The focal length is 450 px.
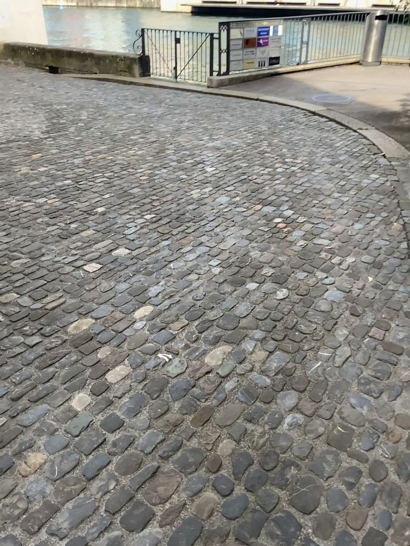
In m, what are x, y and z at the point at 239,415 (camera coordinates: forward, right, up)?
(1.90, 0.15, -0.62)

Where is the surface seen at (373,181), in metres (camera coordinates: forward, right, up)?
(4.55, 1.70, 0.86)

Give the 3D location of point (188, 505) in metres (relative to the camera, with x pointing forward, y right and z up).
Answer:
(1.55, -0.06, -0.82)

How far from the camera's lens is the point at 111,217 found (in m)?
3.68

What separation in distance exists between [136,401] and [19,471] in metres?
0.52

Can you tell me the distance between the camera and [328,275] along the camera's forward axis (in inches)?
115

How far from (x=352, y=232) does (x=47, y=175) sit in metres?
3.03

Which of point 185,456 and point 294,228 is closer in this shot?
point 185,456

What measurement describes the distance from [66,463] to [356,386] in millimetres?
1276

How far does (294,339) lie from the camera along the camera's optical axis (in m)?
2.34

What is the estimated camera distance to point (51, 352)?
2.22 m

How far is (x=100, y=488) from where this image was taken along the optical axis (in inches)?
62.7

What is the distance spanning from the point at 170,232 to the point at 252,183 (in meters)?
1.36

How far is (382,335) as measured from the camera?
2387mm

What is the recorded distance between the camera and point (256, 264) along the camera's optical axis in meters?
3.03

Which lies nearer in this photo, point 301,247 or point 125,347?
point 125,347

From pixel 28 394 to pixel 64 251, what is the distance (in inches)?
54.3

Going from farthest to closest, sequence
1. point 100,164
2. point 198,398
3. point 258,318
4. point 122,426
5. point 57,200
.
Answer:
point 100,164
point 57,200
point 258,318
point 198,398
point 122,426

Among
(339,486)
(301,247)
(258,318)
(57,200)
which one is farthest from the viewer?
(57,200)

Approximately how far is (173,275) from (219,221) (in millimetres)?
904

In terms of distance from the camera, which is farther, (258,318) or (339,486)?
(258,318)

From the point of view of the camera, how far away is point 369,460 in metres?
1.71

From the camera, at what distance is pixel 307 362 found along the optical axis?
7.19 feet
